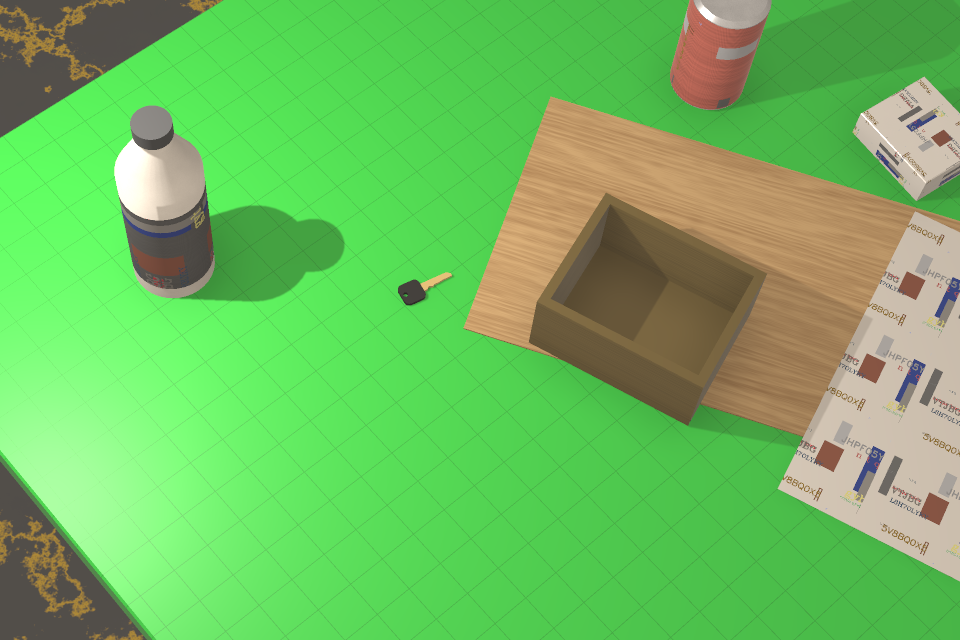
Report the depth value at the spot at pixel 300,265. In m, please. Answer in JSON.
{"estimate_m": 1.43}
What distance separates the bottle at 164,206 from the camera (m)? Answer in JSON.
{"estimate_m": 1.29}
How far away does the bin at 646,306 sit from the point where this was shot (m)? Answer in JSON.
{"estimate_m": 1.43}
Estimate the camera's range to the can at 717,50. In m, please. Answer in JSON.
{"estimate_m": 1.46}
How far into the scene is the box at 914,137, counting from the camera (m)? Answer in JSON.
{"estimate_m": 1.50}
